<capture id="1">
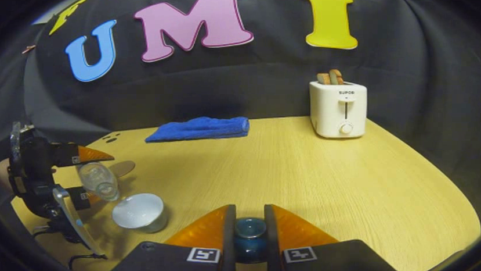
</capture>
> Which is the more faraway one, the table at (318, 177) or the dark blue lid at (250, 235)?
Between the table at (318, 177) and the dark blue lid at (250, 235), the one lying at greater depth is the table.
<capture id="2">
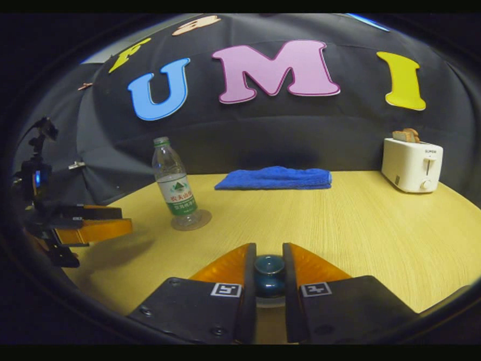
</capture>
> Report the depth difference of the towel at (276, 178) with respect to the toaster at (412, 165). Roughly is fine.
The towel at (276, 178) is more remote from the camera than the toaster at (412, 165) by 12 in.
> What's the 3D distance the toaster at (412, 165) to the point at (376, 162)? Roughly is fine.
The Euclidean distance from the toaster at (412, 165) to the point at (376, 162) measures 9 in.
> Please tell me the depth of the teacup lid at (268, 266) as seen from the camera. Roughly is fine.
From the lens, the teacup lid at (268, 266) is about 4 in away.
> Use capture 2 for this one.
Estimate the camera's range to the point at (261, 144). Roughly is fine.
The z-distance from the camera to the point at (261, 144) is 24 in.
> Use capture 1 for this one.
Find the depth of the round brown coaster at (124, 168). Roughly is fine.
The range from the camera to the round brown coaster at (124, 168) is 18 in.
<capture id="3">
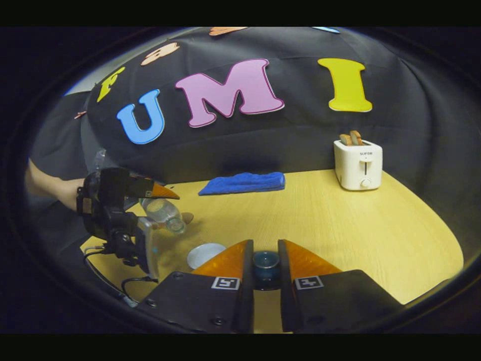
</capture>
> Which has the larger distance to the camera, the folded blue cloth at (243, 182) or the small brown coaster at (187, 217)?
Between the folded blue cloth at (243, 182) and the small brown coaster at (187, 217), the object deeper in the scene is the folded blue cloth.
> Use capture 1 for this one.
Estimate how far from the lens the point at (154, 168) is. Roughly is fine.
The camera sees the point at (154, 168) at a depth of 18 in.
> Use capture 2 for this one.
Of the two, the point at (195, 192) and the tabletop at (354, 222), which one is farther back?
Of the point at (195, 192) and the tabletop at (354, 222), the one farther from the camera is the point at (195, 192).
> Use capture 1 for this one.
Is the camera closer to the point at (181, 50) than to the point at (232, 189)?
no
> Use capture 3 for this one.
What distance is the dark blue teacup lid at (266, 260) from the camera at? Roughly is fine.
The z-distance from the camera to the dark blue teacup lid at (266, 260) is 4 in.
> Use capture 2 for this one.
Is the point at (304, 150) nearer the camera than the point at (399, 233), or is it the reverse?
Weighing the point at (304, 150) against the point at (399, 233) for camera distance, the nearer is the point at (399, 233).
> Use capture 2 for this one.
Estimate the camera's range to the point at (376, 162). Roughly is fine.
By my estimate, the point at (376, 162) is 20 in from the camera.
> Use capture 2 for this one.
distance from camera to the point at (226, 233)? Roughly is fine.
The depth at the point at (226, 233) is 14 in.
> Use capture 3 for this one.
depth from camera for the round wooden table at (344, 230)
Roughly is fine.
Measured from the camera, the round wooden table at (344, 230) is 12 in away.
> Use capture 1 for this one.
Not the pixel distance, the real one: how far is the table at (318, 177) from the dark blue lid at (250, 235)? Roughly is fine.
As the crow flies, the table at (318, 177) to the dark blue lid at (250, 235) is 11 in.
